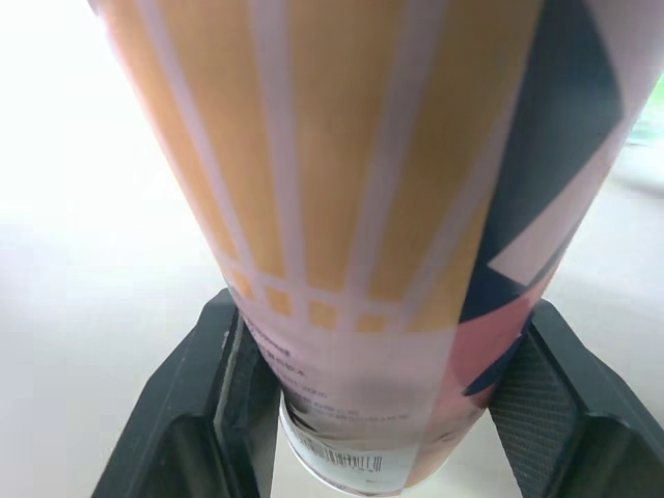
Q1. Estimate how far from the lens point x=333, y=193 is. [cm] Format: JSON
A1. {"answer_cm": 4.9}

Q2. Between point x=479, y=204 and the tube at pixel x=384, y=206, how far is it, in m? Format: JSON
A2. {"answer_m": 0.012}

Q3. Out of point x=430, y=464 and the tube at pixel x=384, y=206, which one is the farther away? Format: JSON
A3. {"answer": "point x=430, y=464"}

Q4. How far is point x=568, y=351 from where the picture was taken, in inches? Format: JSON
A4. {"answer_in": 2.5}

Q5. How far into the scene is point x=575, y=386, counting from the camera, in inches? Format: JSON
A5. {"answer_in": 2.3}

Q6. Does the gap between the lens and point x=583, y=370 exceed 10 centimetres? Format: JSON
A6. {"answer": false}

